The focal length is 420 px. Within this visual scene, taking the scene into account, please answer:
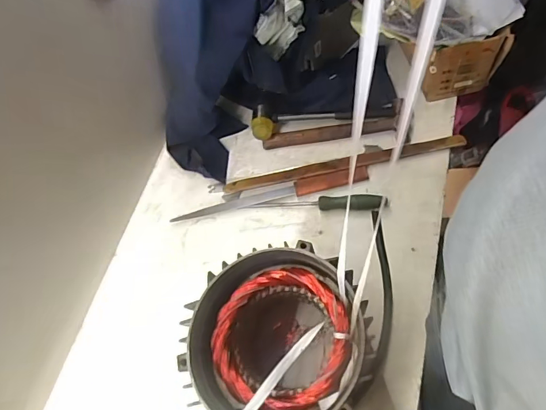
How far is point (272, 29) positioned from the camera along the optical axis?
53.9cm

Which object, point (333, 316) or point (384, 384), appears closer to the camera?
point (333, 316)

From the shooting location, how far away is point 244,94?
71.9 cm

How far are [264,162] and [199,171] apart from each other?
105mm

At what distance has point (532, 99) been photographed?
98.7 centimetres

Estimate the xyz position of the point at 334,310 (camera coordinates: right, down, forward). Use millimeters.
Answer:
(66, 107, 436)

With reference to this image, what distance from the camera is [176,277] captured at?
2.200 feet

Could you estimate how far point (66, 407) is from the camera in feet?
2.031

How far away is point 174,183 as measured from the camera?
2.287ft

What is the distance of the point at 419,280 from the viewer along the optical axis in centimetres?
59.8

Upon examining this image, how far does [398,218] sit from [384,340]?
0.579ft

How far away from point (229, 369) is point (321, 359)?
147 millimetres

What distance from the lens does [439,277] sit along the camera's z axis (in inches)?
22.99

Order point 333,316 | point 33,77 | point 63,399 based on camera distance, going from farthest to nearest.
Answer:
point 63,399 > point 33,77 > point 333,316

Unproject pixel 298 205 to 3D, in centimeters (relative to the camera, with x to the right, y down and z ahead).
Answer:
(4.3, 0.0, 65.5)

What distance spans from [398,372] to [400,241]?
17.8 cm

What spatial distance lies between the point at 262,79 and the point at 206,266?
11.40 inches

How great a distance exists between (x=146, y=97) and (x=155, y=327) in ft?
1.104

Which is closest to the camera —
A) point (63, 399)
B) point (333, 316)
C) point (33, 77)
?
point (333, 316)

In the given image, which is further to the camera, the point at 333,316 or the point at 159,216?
the point at 159,216

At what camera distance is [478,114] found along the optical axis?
102.6 centimetres

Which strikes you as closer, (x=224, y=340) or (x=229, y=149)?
(x=224, y=340)

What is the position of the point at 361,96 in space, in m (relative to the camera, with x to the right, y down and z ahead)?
(0.065, -0.079, 0.290)
